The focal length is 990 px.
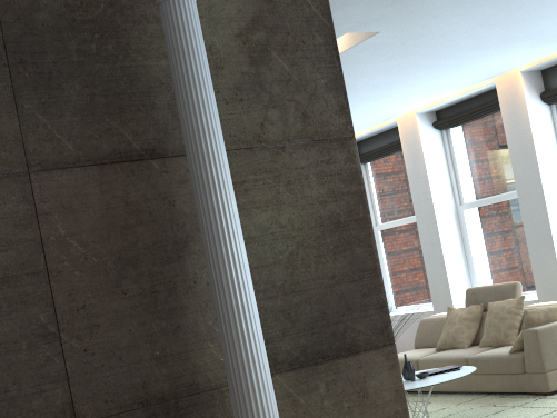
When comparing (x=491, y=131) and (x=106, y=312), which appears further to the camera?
(x=491, y=131)

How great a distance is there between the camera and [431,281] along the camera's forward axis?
11615mm

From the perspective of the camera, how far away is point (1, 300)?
387 centimetres

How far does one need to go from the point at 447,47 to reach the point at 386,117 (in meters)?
3.37

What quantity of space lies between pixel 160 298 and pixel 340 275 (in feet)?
2.89

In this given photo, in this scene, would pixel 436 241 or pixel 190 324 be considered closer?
pixel 190 324

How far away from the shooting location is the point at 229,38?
449 centimetres

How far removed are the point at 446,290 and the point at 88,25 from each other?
25.9 ft

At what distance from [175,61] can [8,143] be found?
723 mm

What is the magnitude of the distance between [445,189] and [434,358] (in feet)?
9.13

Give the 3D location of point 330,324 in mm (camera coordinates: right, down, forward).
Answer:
(239, 527, 4502)

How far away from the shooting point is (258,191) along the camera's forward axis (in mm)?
4437

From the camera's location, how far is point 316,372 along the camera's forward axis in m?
4.43

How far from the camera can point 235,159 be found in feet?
14.5

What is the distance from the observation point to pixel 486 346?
30.1ft

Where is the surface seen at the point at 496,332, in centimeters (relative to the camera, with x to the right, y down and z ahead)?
(203, 116, 903)

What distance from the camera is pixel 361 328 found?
180 inches

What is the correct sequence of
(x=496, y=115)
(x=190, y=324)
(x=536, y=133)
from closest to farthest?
(x=190, y=324) < (x=536, y=133) < (x=496, y=115)

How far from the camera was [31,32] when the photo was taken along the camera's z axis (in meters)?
4.08

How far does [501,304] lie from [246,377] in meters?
5.69

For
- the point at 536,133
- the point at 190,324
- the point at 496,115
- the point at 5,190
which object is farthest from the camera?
the point at 496,115

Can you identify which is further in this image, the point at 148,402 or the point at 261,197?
the point at 261,197

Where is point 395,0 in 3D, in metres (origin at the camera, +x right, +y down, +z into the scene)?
(0.74, -1.32, 6.25)
